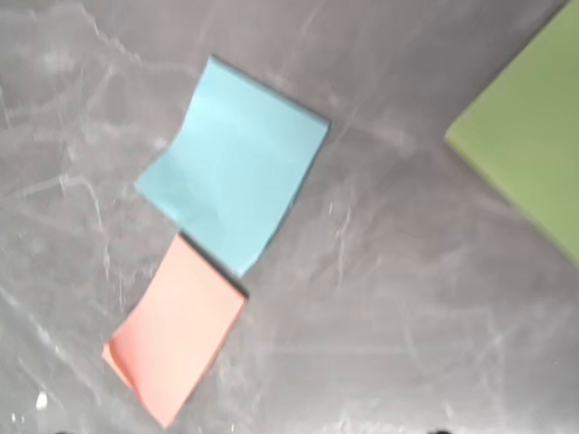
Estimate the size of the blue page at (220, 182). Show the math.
Real span ~ 8.3 cm
Opposite edges: (189, 236), (274, 92)
Span in pixels = sqrt((274 - 189)**2 + (236 - 92)**2) = 167 px
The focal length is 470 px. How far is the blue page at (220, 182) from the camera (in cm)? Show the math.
Distance from the camera = focal length * real span / span in pixels = 470 * 8.3 / 167 = 23.4 cm
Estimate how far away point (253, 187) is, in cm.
22.7
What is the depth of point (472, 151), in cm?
17.9
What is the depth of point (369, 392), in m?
0.199
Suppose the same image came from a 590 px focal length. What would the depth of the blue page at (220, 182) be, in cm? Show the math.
Distance from the camera = focal length * real span / span in pixels = 590 * 8.3 / 167 = 29.3 cm
